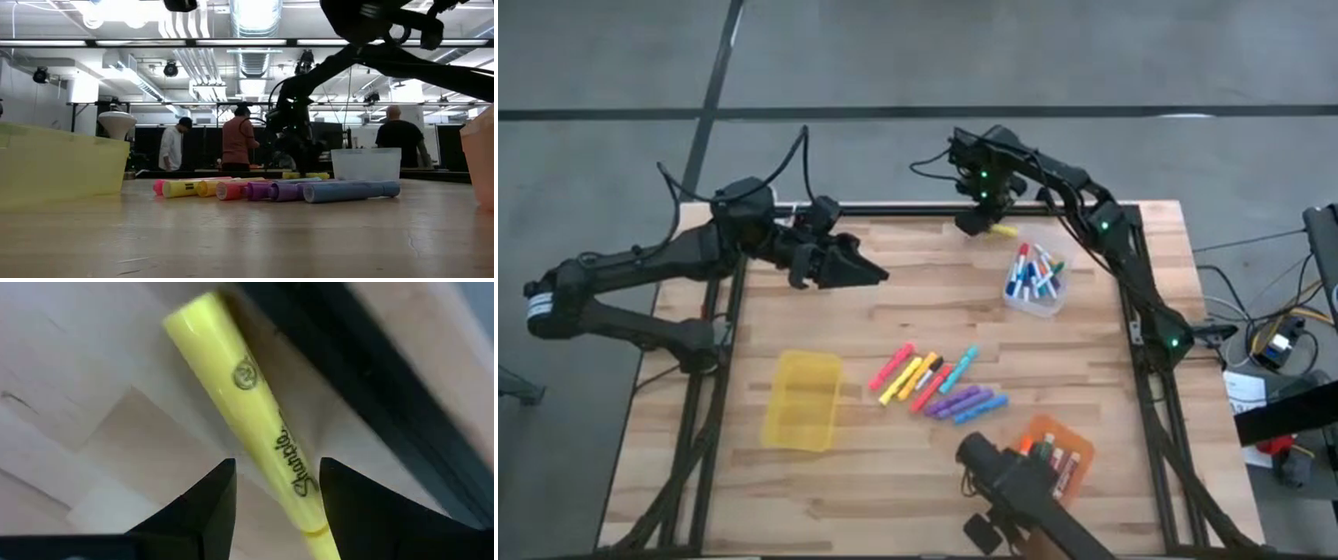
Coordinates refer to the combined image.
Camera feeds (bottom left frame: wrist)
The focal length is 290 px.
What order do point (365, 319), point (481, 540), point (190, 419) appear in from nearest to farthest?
point (481, 540)
point (365, 319)
point (190, 419)

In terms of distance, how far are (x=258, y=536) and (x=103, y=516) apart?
7.5 cm

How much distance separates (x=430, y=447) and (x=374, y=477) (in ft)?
0.099

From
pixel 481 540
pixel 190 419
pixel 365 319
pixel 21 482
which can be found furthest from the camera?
pixel 21 482

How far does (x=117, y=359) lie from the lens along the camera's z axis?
3.98 inches

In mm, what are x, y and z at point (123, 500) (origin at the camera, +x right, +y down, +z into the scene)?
(-57, 36, 133)

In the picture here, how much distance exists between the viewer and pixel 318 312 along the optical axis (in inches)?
3.11

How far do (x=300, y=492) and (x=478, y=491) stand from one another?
0.064 metres

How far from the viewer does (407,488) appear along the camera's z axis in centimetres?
11.9

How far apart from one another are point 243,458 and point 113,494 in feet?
0.208

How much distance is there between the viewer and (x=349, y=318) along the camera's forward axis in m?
0.080

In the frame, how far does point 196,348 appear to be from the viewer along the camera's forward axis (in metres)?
0.084

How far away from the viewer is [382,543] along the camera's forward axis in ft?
0.209

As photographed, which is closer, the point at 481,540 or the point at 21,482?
the point at 481,540

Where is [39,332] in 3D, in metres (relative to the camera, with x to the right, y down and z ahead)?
(-0.070, -0.030, 0.099)

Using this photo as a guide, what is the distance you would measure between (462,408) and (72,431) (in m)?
0.144

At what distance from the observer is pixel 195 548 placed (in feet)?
0.184

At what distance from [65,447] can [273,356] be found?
9.3cm

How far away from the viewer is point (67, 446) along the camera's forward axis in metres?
0.120

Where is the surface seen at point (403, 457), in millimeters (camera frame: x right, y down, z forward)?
(57, 13, 101)

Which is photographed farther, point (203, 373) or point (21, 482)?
point (21, 482)

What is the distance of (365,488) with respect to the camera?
0.077 meters
